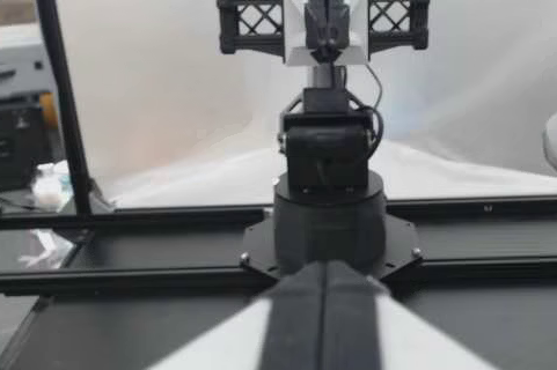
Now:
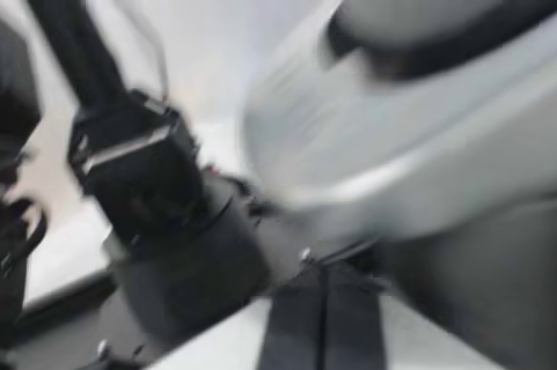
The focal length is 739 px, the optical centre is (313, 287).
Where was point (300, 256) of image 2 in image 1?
[413, 251]
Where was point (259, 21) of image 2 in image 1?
[438, 65]
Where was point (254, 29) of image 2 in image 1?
[430, 70]
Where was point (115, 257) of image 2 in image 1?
[285, 196]
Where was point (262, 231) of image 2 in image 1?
[387, 222]
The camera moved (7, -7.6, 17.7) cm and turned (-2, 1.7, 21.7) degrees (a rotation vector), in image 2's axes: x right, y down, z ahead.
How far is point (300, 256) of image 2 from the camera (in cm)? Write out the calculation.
Match in image 1: (413, 251)
Lens distortion: small
Without the rotation = (413, 251) rotated by (2, -1.7, -21.7) degrees = (366, 195)
Disparity in x = 366 - 300 = 66 px
Pixels from centre = 366 - 313 = 53 px
Depth = (focal length · move right - pixels from centre · move ahead) / disparity = (739 · 7 - 53 · 17.7) / 66 = (5173 - 938.1) / 66 = 4234.9 / 66 = 64.2 cm
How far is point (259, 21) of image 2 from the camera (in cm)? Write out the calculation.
Match in image 1: (438, 65)
Lens distortion: small
Without the rotation = (438, 65) rotated by (2, -1.7, -21.7) degrees = (321, 11)
Disparity in x = 321 - 259 = 62 px
Pixels from centre = 321 - 313 = 8 px
Depth = (focal length · move right - pixels from centre · move ahead) / disparity = (739 · 7 - 8 · 17.7) / 62 = (5173 - 141.6) / 62 = 5031.4 / 62 = 81.2 cm
